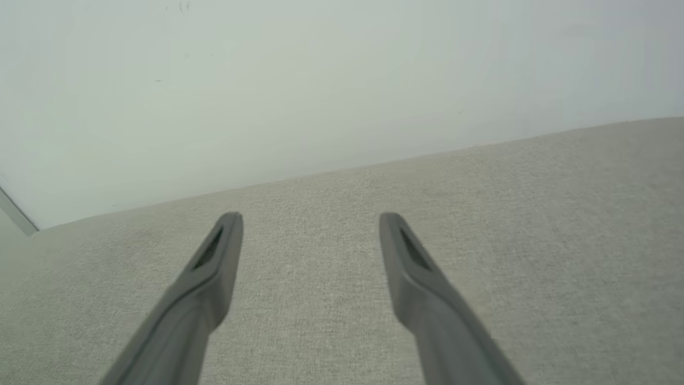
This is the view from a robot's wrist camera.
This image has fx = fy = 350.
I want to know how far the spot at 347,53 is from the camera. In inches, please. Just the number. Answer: 21.5
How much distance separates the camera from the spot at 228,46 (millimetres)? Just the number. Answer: 548
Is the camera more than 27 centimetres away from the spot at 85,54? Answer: Yes
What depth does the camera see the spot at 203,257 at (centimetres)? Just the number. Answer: 8.6
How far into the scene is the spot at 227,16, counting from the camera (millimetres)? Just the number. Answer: 526
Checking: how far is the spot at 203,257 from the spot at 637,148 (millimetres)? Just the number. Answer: 438
